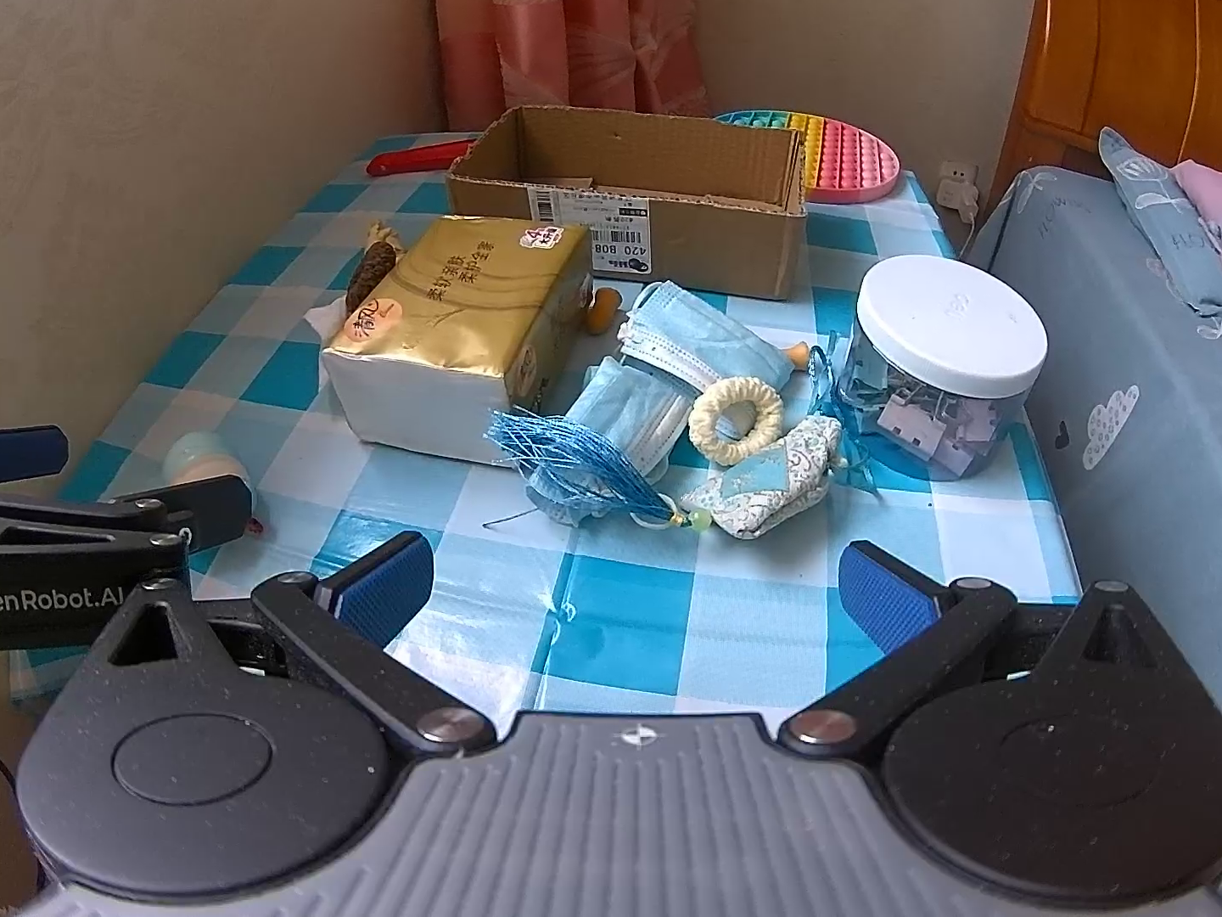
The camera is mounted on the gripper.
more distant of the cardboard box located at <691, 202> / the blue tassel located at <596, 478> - The cardboard box.
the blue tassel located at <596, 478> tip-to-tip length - 8.5 cm.
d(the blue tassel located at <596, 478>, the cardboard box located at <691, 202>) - 18.6 cm.
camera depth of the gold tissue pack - 27.9 cm.
